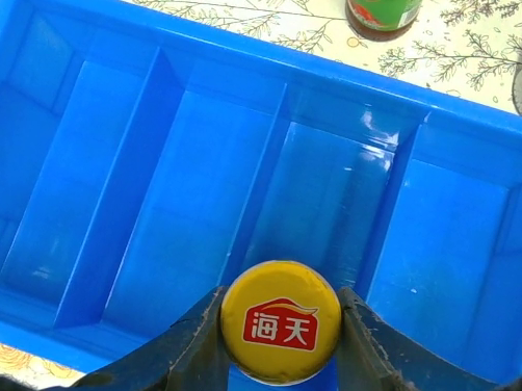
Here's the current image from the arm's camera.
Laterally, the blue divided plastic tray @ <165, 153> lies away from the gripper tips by 8.6 centimeters left.
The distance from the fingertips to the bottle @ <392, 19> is 24.3 centimeters.
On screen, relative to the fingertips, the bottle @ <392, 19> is higher.
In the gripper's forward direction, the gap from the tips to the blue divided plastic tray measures 17.6 centimeters.
